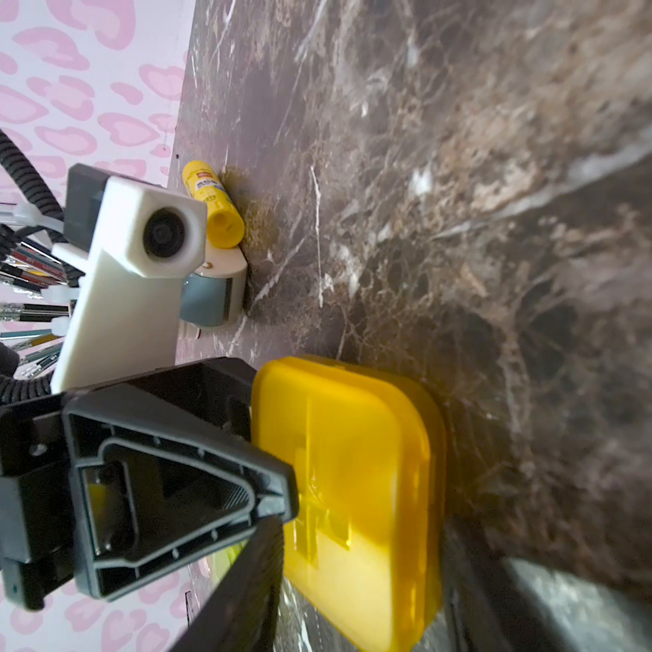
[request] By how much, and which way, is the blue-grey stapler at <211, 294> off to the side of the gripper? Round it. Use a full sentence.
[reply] Taken left-right from the claw, the blue-grey stapler at <211, 294> is located 9 cm left.
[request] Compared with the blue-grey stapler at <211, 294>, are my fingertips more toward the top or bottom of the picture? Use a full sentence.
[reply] The fingertips are nearer the bottom of the picture than the blue-grey stapler at <211, 294>.
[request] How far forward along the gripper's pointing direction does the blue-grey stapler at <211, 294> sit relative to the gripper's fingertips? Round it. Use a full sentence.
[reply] In the gripper's forward direction, the gap from the tips to the blue-grey stapler at <211, 294> measures 15 cm.
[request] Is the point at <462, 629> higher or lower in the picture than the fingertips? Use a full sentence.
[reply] The point at <462, 629> is lower in the picture.
